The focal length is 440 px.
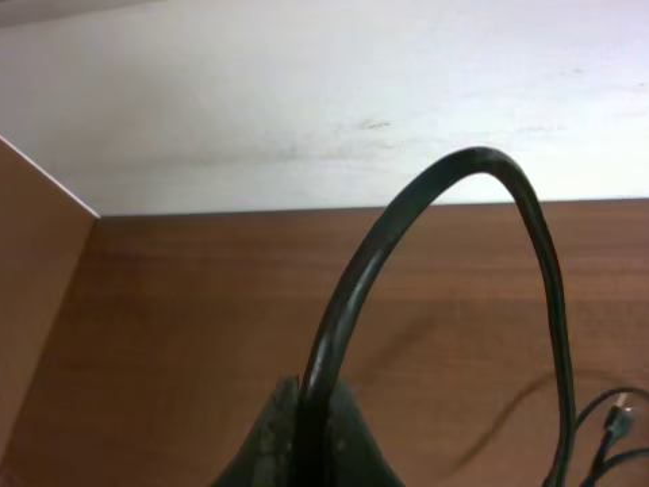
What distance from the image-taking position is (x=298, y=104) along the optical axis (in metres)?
0.52

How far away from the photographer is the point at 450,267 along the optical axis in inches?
23.98

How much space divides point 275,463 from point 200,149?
0.59m

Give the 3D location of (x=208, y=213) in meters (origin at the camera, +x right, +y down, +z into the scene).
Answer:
(-0.198, -0.052, 0.750)

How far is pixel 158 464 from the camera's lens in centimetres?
55.5

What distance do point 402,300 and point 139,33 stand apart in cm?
44.6

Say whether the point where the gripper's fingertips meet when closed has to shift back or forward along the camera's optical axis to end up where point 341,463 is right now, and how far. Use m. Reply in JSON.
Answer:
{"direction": "back", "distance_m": 0.034}

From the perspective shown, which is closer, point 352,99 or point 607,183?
point 352,99

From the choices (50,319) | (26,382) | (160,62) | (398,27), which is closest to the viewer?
(398,27)

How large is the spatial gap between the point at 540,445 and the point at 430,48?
440mm

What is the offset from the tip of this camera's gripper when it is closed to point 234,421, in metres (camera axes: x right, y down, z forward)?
(-0.114, 0.195, 0.468)

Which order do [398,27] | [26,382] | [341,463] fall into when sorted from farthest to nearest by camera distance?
1. [26,382]
2. [398,27]
3. [341,463]

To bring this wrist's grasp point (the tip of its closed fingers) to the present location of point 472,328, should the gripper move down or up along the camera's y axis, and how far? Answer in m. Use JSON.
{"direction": "down", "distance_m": 0.074}

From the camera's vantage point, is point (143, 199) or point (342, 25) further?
point (143, 199)

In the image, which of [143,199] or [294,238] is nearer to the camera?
[294,238]

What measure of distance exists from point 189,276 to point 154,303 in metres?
0.07

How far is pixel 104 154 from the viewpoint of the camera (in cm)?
64.1

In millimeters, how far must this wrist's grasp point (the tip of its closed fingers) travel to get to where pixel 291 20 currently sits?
412

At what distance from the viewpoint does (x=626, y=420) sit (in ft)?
1.56

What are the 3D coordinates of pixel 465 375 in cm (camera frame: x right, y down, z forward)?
(17.2, 16.1, 53.5)

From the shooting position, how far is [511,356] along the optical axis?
534 millimetres

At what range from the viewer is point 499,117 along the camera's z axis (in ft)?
1.65

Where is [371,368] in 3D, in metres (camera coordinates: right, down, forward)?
(0.059, 0.160, 0.562)

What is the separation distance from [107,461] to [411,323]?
0.44 meters

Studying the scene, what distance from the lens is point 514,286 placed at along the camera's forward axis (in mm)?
578

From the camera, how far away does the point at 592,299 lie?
0.55 meters

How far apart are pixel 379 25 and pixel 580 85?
0.724 ft
